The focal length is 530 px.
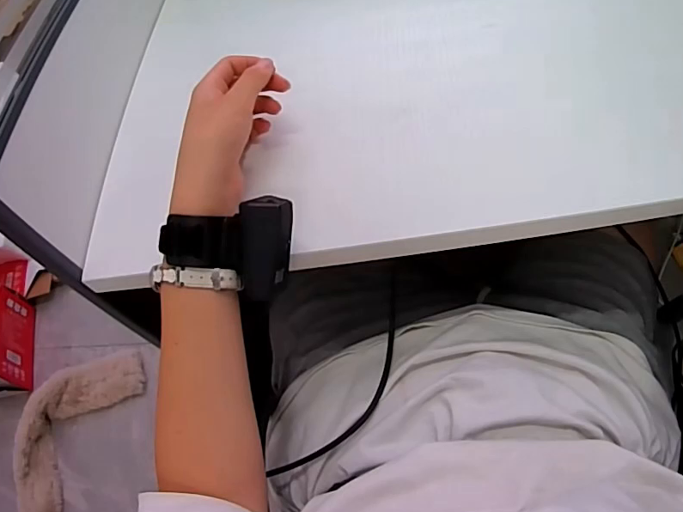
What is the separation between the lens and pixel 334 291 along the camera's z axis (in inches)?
21.54

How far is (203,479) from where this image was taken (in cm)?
33.8

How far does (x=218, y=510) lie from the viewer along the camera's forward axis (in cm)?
31.8

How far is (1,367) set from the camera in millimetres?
1193

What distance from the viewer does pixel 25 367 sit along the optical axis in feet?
4.246

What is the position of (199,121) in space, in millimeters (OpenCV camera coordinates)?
(-107, -99, 377)

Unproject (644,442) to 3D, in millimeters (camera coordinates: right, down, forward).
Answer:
(237, 153, 352)

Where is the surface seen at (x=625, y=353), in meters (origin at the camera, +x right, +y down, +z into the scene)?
(0.251, 0.091, 0.420)

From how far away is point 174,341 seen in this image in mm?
353

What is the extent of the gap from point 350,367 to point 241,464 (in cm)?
14.1

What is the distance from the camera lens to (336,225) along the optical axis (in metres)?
0.810

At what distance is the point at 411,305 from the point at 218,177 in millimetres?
229

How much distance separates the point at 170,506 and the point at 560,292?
389 mm

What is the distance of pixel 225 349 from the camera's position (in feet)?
1.185

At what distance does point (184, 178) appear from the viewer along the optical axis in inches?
14.39

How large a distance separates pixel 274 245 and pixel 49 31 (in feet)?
1.003
